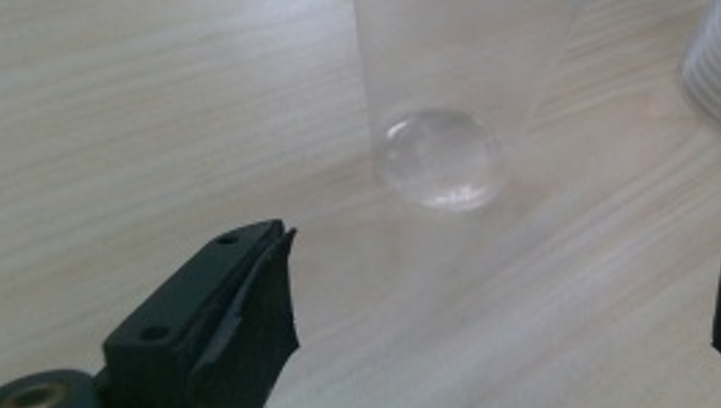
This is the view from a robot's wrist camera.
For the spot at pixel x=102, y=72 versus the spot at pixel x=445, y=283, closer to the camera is the spot at pixel x=445, y=283.
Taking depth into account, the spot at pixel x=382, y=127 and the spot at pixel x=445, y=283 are 5 cm apart.
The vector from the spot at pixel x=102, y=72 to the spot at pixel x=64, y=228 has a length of 7 cm.
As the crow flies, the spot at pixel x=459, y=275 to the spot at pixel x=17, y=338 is 12 cm.
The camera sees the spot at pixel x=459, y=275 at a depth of 19 cm.
